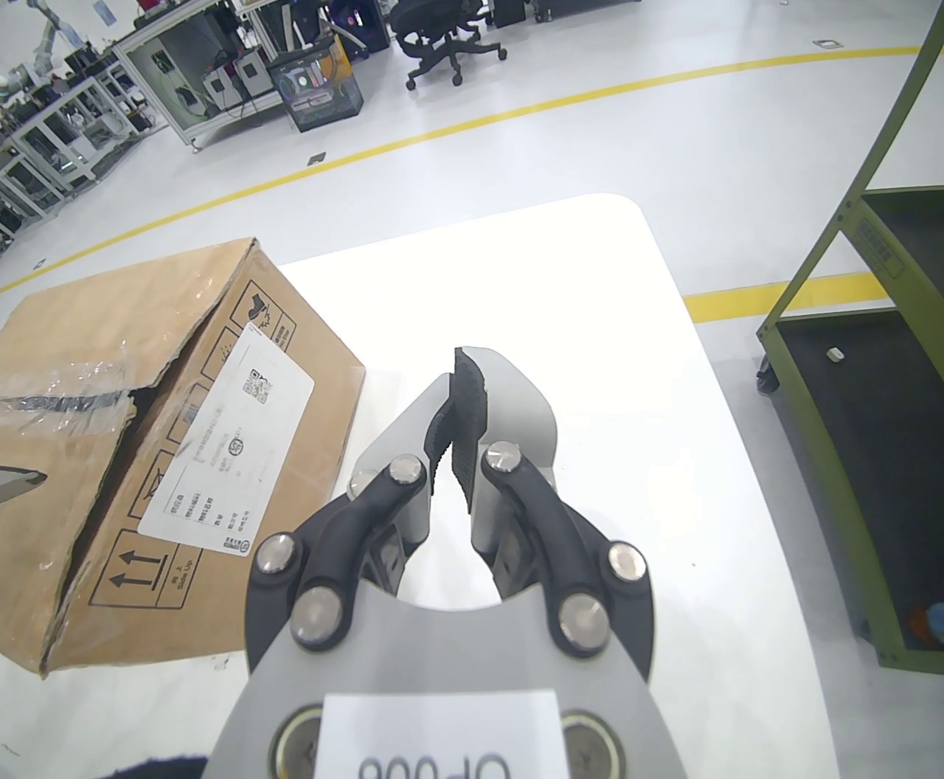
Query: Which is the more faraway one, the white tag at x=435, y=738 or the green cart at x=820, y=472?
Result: The green cart is the farther one.
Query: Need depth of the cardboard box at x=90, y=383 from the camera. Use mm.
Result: 194mm, roughly.
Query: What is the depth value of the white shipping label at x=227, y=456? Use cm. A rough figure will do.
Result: It's about 21cm away.
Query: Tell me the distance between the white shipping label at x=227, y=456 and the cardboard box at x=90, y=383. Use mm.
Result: It's about 87mm.
